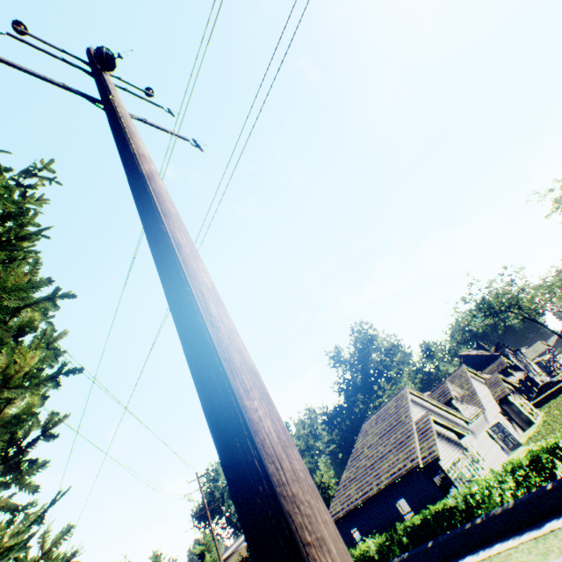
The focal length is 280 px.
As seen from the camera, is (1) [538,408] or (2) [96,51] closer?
(2) [96,51]

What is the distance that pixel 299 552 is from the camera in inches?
23.8

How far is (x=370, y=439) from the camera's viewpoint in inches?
908

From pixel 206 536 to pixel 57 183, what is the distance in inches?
1862

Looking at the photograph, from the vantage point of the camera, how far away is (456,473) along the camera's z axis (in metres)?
17.0

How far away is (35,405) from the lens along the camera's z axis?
2.40 meters

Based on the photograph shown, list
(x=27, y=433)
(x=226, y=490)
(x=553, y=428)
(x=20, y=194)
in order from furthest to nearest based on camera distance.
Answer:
(x=226, y=490), (x=553, y=428), (x=20, y=194), (x=27, y=433)

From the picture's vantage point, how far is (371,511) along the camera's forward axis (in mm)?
19172

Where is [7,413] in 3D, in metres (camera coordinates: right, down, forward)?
(-2.69, 1.30, 2.76)

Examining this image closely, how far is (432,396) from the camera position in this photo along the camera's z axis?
2808 cm

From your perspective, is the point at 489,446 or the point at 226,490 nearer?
the point at 489,446

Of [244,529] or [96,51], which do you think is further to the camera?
[96,51]

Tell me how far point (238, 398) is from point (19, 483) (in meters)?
3.70

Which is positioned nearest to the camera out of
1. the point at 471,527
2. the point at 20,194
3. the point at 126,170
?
the point at 126,170

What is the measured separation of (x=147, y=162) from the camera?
195cm

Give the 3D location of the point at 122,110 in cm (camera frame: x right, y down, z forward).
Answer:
(-153, -165, 272)

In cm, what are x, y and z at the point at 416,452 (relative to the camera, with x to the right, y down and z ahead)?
(850, 1076, 1761)

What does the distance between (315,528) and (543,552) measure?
47.0 ft

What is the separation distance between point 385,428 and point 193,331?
25390 mm

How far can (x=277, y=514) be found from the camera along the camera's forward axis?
2.17ft

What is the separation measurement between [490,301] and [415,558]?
60.2 m

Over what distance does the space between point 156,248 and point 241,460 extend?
1.01m

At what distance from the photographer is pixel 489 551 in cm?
1131
